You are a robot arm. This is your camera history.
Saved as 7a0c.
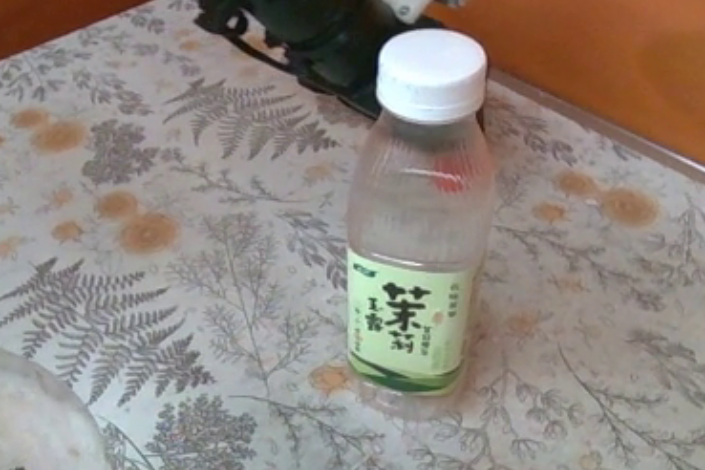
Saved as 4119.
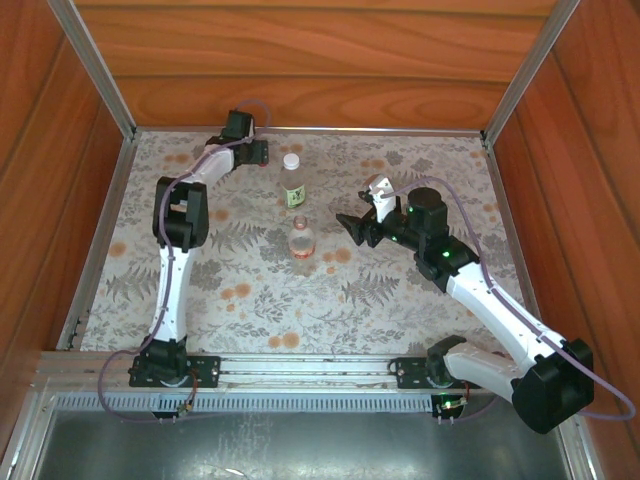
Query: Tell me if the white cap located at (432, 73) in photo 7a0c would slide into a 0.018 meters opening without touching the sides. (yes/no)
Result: No.
